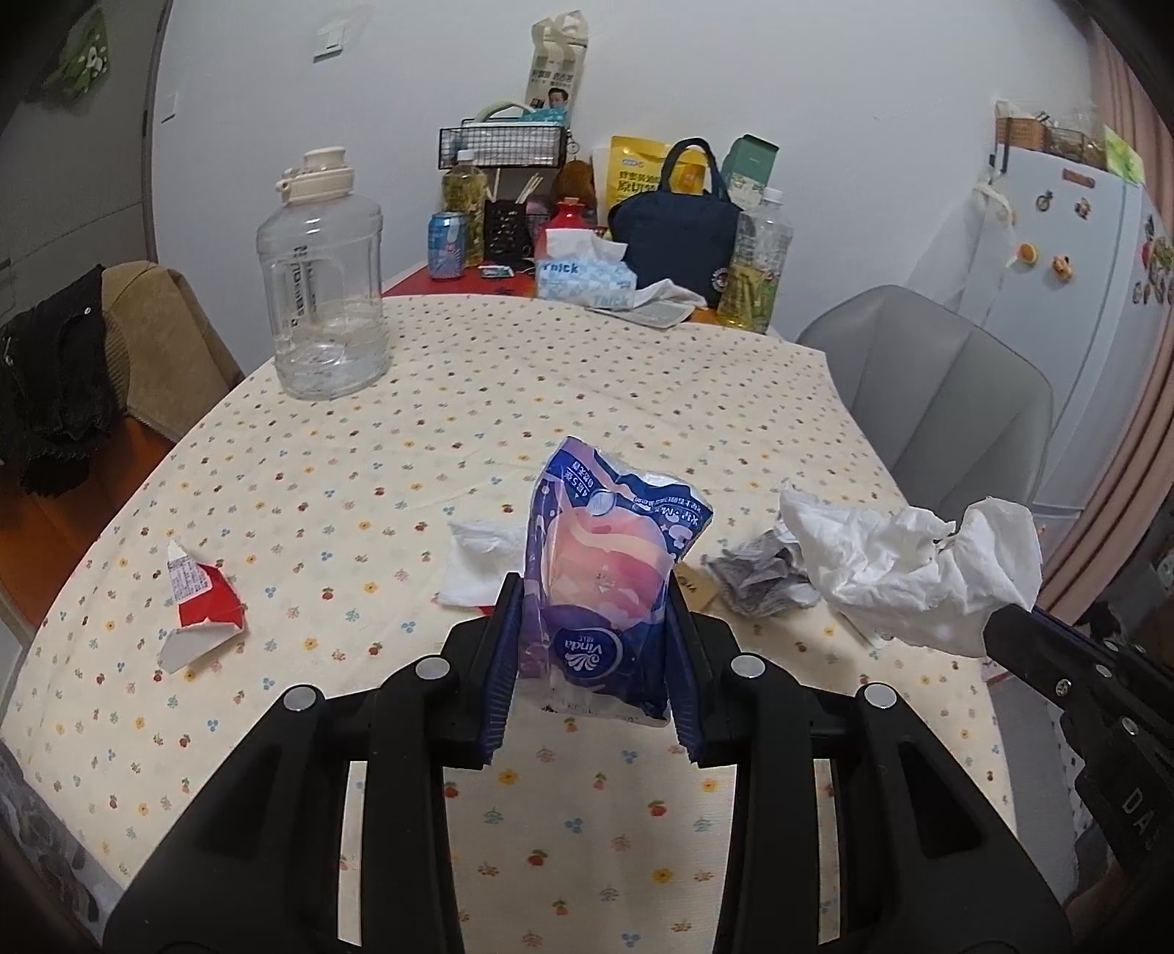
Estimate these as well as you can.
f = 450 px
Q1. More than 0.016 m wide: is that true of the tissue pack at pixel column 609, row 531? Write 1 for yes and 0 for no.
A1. 1

